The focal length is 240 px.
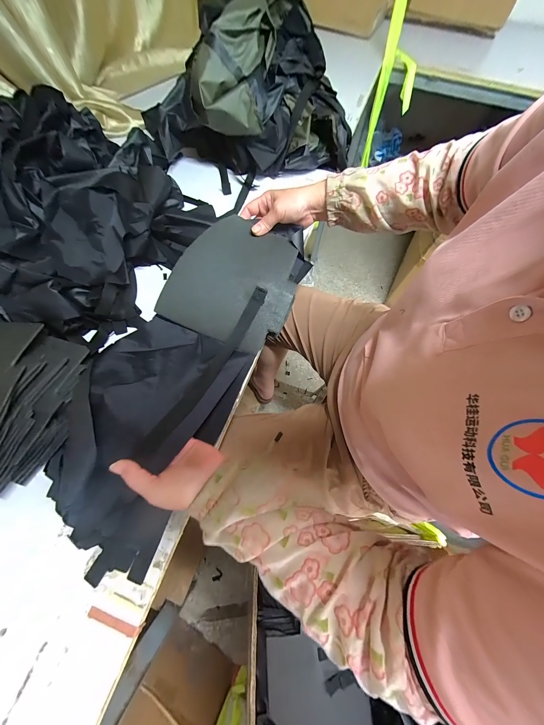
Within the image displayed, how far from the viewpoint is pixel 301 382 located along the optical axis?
1205 mm

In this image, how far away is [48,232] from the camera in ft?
1.404

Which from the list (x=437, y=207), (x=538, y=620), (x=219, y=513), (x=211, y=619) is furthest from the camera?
(x=211, y=619)

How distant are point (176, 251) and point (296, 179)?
400 millimetres

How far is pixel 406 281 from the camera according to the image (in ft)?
3.863

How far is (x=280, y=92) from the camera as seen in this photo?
538 millimetres

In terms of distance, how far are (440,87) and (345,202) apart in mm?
1399

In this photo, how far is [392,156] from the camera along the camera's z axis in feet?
5.058

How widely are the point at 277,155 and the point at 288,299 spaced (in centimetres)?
44.4

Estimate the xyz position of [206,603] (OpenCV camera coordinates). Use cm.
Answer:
(-23.0, 84.7, 84.9)

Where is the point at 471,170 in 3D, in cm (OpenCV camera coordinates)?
(22.9, -22.1, 27.8)

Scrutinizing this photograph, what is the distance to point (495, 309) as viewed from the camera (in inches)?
7.01

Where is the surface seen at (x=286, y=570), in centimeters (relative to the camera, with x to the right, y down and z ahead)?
(1.3, 18.8, 21.8)

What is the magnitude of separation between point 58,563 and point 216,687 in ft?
2.377

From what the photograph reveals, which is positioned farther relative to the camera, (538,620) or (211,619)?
(211,619)

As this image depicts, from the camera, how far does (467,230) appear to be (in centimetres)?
22.8

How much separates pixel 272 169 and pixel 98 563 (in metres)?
0.839

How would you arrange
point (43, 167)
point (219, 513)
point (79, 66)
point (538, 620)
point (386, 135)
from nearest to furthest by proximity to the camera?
point (538, 620), point (219, 513), point (43, 167), point (79, 66), point (386, 135)

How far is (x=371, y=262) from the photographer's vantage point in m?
1.547

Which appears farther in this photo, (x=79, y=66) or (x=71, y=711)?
(x=79, y=66)

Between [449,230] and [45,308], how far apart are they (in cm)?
61.3

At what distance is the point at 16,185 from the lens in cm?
40.5

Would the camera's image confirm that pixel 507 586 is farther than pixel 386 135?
No
